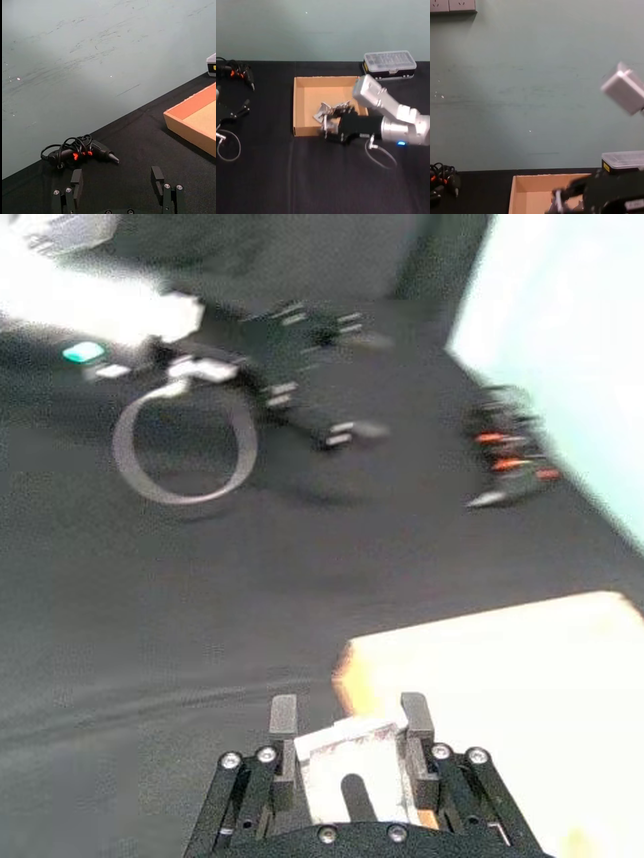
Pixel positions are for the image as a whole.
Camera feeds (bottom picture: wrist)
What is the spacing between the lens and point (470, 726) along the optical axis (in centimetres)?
30.6

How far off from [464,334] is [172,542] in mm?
893

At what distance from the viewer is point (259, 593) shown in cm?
33.7

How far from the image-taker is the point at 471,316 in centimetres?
102.4

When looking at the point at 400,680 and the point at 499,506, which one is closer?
the point at 400,680

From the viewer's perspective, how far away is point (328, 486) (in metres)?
0.433

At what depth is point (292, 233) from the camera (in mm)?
740

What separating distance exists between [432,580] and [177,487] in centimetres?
19.8

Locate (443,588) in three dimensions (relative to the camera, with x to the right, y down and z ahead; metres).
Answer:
(0.087, 0.038, 0.383)

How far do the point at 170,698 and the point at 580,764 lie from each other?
0.236m

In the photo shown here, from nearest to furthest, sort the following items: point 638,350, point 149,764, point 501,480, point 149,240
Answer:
1. point 149,764
2. point 501,480
3. point 149,240
4. point 638,350

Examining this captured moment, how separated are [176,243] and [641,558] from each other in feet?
2.233

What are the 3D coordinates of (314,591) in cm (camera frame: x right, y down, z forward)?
(-0.5, 3.7, 34.8)

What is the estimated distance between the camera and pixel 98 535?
336 millimetres

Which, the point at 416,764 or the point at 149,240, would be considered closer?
the point at 416,764

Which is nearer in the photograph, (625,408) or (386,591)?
(386,591)

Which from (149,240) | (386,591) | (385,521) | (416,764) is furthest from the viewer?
(149,240)

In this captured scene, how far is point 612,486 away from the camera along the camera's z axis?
2.671ft

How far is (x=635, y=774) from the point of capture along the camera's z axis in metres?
0.311

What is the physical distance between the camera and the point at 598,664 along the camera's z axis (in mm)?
365

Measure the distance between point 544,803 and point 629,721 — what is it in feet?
0.319

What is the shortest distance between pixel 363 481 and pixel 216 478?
124 millimetres

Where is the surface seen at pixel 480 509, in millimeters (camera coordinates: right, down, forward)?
(138, -23, 464)
